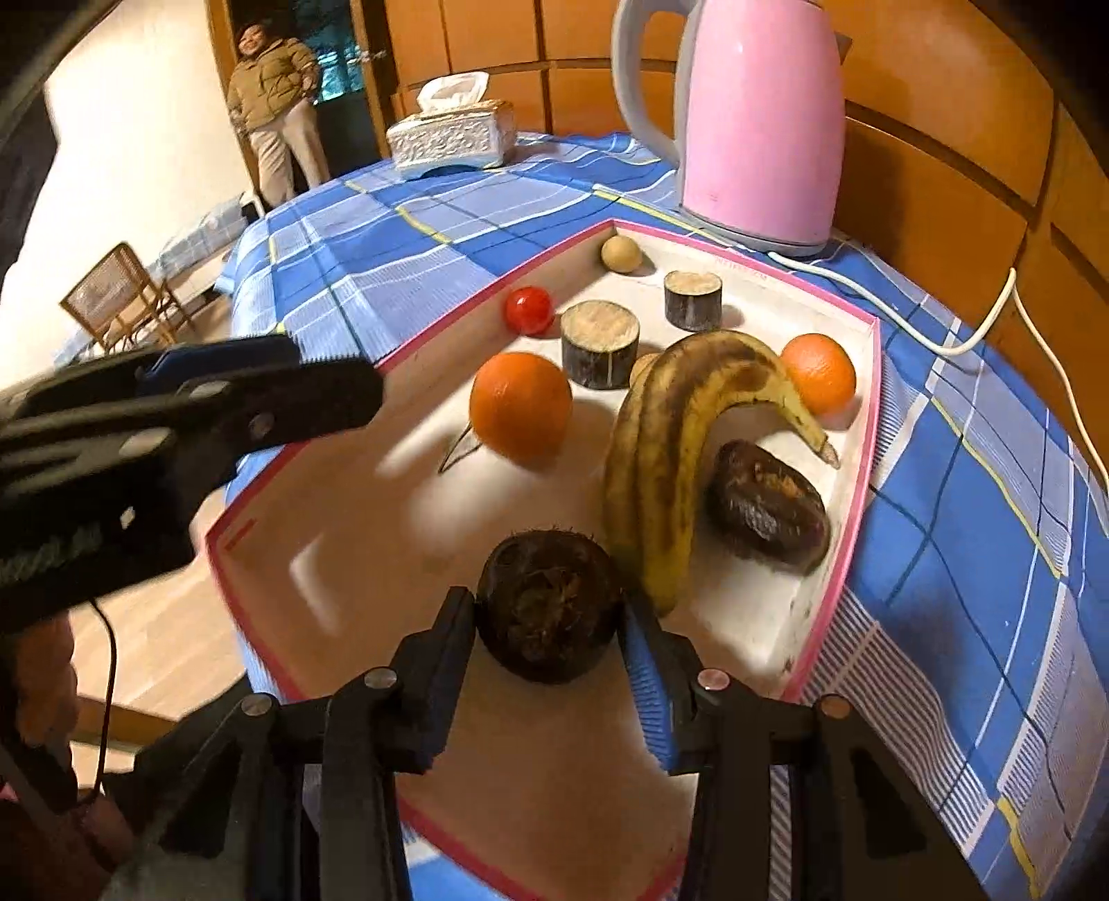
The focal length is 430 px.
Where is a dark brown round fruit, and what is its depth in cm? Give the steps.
Pixel: (548, 589)
Edge pixels: (477, 595), (618, 615)
Span in pixels = √((618 - 477)² + (615 - 595)²) = 142 px
Actual span ≈ 3.7 cm
Depth = focal length · actual span / span in pixels = 430 · 3.7 / 142 = 11.2 cm
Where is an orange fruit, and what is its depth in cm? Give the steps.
Pixel: (521, 398)
Edge pixels: (508, 458), (531, 353)
Span in pixels = √((531 - 508)² + (458 - 353)²) = 107 px
Actual span ≈ 3.9 cm
Depth = focal length · actual span / span in pixels = 430 · 3.9 / 107 = 15.7 cm
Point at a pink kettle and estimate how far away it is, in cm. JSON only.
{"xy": [756, 154], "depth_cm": 21.4}
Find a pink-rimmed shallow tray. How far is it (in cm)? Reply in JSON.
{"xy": [340, 552], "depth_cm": 15.2}
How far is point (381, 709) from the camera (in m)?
0.07
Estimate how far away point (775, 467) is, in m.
0.13
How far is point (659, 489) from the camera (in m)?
0.12
